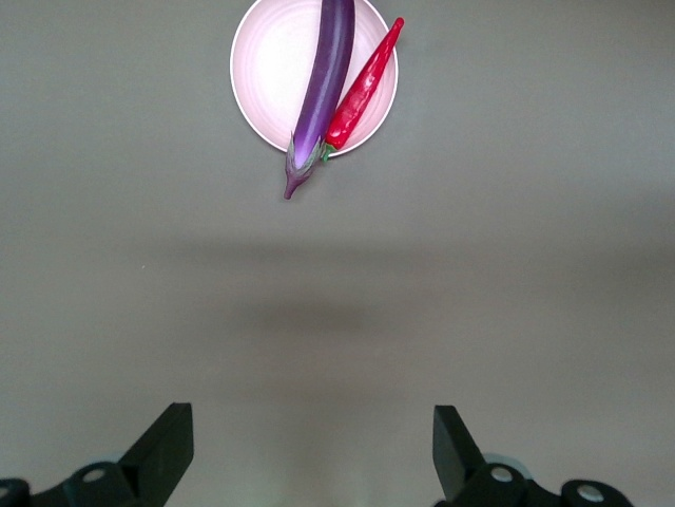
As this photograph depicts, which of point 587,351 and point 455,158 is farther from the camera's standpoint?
point 587,351

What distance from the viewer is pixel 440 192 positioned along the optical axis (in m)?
0.547

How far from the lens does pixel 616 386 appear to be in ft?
2.060

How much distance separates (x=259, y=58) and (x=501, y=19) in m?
0.303

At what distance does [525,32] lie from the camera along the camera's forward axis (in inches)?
20.01

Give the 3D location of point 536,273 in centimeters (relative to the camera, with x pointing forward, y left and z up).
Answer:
(58.0, -27.8, -2.1)

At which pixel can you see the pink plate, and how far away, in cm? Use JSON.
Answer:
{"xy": [273, 63], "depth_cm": 49.5}

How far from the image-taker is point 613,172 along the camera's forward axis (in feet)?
1.813

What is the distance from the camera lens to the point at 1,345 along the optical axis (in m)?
0.560

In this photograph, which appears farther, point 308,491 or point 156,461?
point 308,491

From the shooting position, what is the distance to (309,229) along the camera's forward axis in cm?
54.8

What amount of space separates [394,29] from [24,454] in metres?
0.771

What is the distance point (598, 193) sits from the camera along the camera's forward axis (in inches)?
21.98

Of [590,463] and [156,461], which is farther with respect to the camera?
[590,463]

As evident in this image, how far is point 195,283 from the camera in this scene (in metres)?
0.556

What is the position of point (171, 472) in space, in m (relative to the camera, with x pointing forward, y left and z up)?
(0.131, 0.055, -0.070)

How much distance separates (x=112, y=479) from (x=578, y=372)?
67.7cm

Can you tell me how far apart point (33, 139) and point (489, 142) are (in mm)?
580
